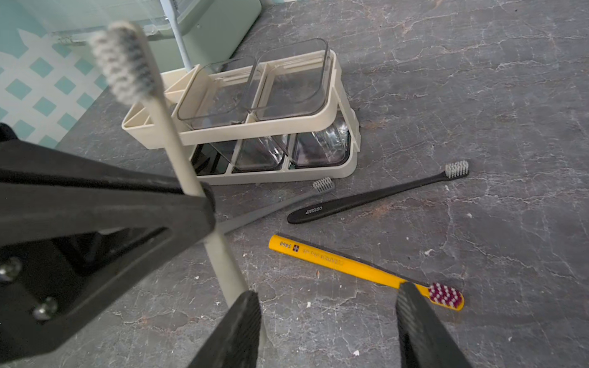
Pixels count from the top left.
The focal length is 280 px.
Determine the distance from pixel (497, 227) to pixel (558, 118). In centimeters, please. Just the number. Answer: 12.4
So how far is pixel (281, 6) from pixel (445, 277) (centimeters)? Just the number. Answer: 54.4
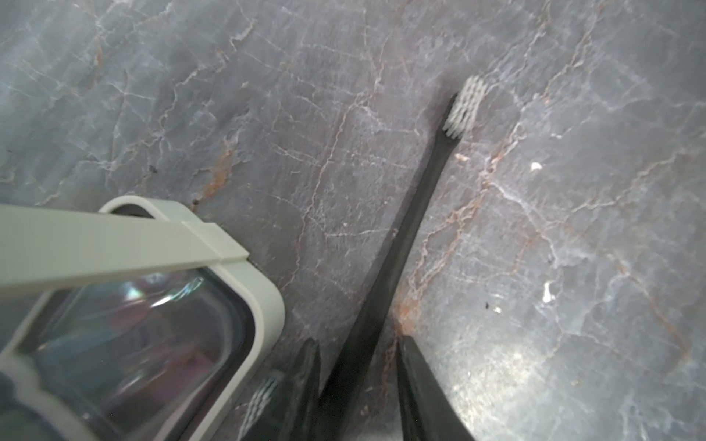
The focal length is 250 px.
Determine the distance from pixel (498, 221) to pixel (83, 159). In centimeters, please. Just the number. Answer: 19.2
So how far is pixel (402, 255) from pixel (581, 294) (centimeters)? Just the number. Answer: 7.0
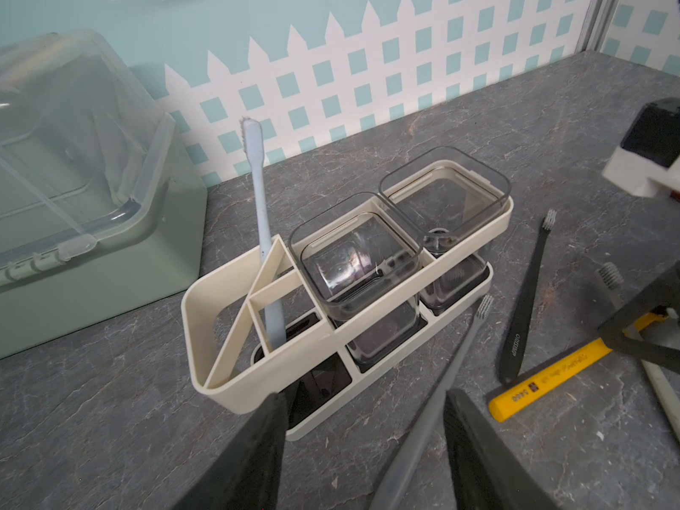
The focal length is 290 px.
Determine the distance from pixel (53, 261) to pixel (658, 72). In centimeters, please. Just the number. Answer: 81.9
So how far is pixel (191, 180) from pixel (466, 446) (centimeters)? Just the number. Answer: 42.4
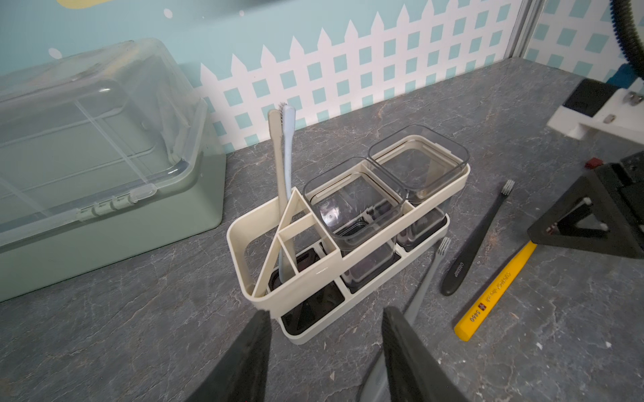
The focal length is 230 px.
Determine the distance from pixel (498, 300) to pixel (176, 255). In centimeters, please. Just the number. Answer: 40.5
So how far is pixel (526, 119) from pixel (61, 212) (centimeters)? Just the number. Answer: 68.7
